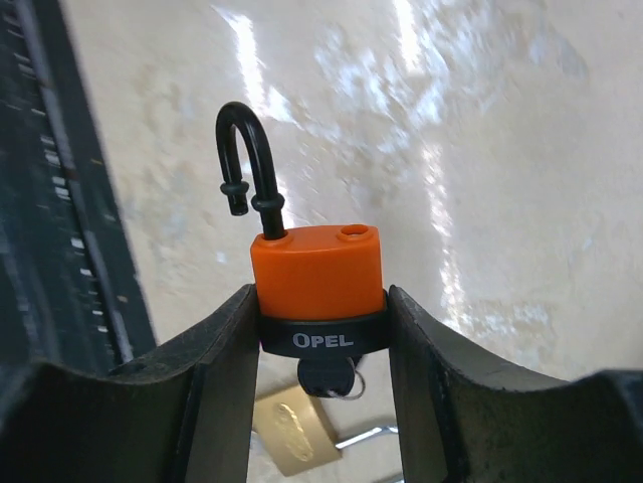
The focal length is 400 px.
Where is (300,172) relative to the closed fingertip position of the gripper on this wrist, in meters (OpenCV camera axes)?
(-0.019, -0.071, 0.129)

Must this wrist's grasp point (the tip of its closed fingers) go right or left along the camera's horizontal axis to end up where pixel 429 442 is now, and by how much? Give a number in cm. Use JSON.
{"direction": "right", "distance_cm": 2.2}

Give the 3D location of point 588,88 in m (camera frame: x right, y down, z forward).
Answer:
(0.163, -0.100, 0.246)

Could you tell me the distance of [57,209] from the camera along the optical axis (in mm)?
306

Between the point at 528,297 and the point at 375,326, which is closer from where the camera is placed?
the point at 375,326

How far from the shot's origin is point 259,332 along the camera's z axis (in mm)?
132

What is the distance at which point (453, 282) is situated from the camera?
27.6 centimetres

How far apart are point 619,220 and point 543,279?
0.06 meters

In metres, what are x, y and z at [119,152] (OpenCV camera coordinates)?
(-0.158, -0.072, 0.295)

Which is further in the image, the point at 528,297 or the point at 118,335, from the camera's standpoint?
the point at 118,335

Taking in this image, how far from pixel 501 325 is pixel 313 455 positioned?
16.8 centimetres

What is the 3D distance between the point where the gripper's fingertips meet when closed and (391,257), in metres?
0.14

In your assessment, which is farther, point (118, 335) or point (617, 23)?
point (118, 335)

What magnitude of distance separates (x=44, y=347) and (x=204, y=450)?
32.9cm

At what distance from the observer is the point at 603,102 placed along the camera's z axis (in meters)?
0.25

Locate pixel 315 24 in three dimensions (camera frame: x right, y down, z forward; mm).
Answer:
(-9, -149, 262)

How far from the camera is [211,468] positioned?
79mm

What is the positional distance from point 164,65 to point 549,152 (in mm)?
271

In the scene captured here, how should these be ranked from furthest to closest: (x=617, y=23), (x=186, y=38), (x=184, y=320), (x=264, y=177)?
1. (x=184, y=320)
2. (x=186, y=38)
3. (x=617, y=23)
4. (x=264, y=177)

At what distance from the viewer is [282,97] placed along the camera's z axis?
27.2cm

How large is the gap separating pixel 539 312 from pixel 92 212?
0.34 metres

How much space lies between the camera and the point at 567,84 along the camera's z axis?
24.7cm

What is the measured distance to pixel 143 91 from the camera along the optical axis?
0.28 metres

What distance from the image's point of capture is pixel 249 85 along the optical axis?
27.4 cm

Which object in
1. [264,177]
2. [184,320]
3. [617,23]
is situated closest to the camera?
[264,177]

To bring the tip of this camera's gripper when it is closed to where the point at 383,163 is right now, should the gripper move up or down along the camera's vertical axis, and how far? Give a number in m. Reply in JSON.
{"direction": "up", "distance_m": 0.075}

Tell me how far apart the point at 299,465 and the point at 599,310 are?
0.793 ft
